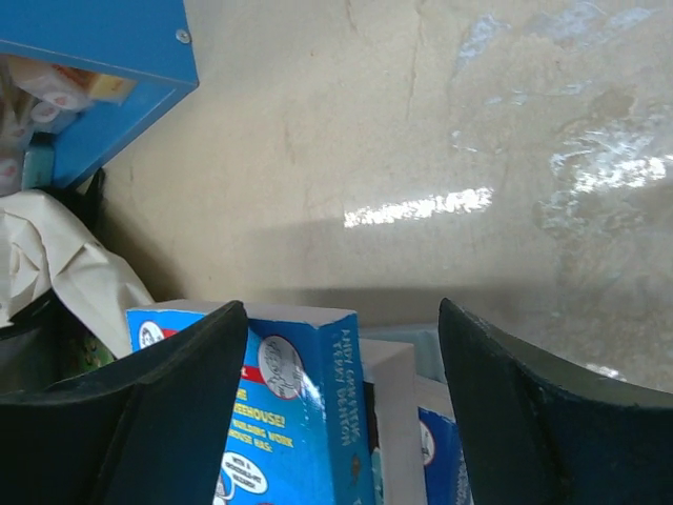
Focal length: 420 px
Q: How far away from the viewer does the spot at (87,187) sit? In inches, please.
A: 18.2
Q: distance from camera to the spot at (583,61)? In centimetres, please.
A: 15.4
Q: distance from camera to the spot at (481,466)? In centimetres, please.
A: 10.3
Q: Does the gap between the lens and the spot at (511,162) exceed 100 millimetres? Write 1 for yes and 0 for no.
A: 1
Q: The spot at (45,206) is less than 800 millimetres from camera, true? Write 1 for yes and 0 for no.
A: 1
